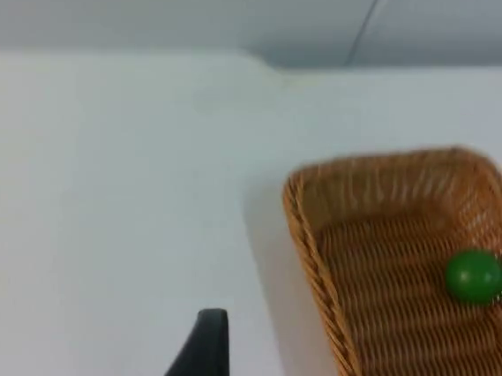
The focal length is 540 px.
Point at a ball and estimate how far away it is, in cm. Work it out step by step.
Location: (473, 276)
Endpoints: (473, 249), (473, 304)
Size in pixels = 304 - 249 = 55 px
Actual size ~ 4.5 cm
Depth = focal length * actual size / size in pixels = 540 * 4.5 / 55 = 44.2 cm
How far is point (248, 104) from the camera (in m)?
0.573
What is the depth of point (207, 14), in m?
0.568
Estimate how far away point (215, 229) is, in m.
0.485
